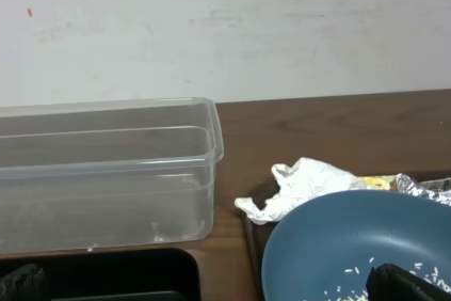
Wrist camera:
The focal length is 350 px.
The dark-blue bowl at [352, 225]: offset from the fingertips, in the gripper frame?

right 5.1 inches, down 4.6 inches and forward 7.2 inches

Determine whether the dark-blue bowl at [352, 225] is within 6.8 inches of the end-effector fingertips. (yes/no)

no

